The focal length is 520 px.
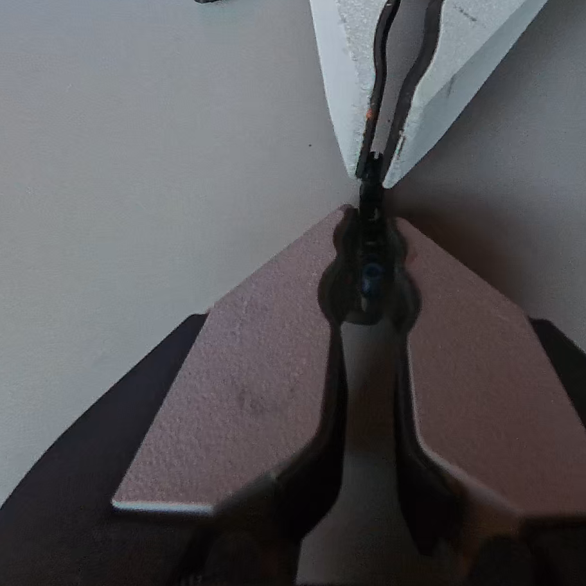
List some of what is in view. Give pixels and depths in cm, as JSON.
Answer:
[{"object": "thin black pin", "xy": [369, 180], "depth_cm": 13.8}, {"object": "grey worktop", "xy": [24, 186], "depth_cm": 16.7}, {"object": "blue connector", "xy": [369, 276], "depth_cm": 13.5}]

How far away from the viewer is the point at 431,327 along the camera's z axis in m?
0.090

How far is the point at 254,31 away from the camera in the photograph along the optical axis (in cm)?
17.1

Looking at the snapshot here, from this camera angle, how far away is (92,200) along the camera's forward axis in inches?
6.46

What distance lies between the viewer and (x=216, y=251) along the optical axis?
15.7 centimetres

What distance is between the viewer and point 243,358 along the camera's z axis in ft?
0.292

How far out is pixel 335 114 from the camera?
0.128 m

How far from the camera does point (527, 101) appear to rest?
15.7 centimetres

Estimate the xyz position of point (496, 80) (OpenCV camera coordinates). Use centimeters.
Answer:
(6.8, -7.1, 15.9)

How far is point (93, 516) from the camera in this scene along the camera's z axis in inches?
2.74

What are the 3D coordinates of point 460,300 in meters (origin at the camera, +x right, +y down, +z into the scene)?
(0.033, 0.001, 0.095)
